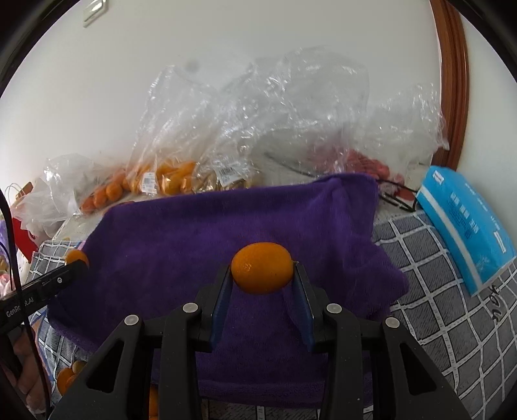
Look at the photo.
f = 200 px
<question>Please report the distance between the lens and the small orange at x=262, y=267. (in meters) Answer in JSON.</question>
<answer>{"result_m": 0.103}</answer>
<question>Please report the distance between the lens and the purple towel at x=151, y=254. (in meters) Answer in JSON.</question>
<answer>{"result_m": 0.212}</answer>
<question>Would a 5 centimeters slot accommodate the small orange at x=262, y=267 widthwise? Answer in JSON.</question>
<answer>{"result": true}</answer>
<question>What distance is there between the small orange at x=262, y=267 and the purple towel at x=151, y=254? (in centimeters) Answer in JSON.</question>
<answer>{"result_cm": 17.4}</answer>
